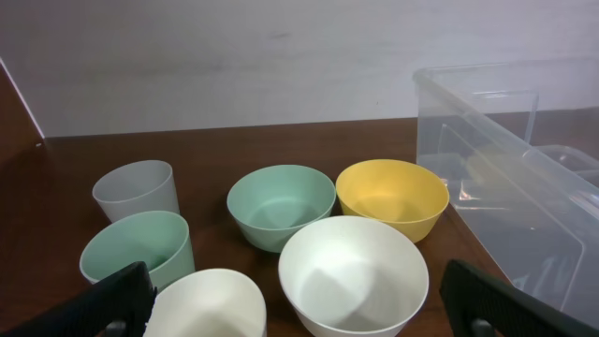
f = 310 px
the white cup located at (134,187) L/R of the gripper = left
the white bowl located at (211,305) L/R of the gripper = left
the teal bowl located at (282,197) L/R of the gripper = left
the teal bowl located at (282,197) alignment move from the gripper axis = 0.024 m to the left, 0.134 m down
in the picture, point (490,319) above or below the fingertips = below
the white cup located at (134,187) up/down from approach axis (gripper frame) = 0.094 m down
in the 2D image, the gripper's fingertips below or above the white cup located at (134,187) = below
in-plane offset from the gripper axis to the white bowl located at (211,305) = 0.070 m to the left, 0.130 m down
